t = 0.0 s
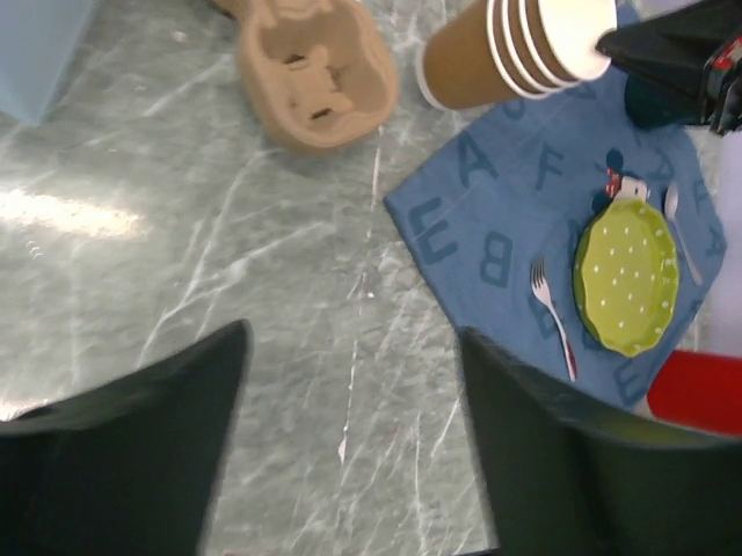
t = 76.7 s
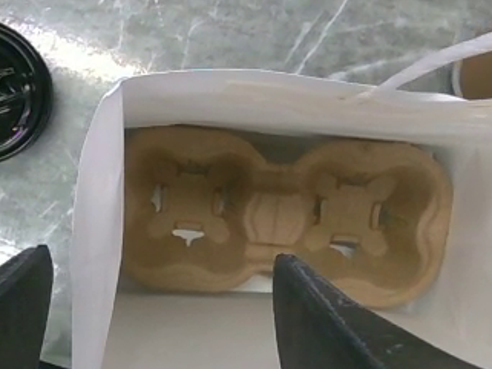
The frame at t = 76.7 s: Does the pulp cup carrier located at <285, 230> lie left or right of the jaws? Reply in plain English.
Measured against the claw, the pulp cup carrier located at <285, 230> lies right.
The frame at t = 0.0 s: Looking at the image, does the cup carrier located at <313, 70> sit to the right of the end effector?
no
